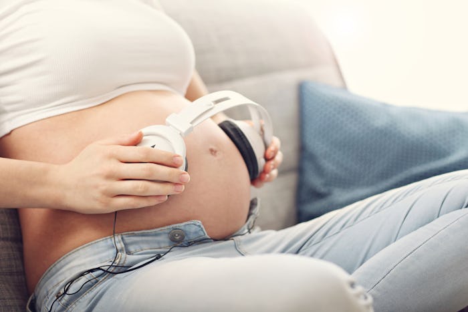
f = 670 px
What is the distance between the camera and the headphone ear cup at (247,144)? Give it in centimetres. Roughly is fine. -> 96 cm
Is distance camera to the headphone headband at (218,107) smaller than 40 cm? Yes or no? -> no
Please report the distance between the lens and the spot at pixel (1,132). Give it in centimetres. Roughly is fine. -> 90 cm
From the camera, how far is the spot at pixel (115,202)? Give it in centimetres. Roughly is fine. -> 79 cm
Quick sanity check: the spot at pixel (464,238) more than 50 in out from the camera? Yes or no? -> no
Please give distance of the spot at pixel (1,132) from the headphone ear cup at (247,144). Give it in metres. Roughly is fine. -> 0.34 m
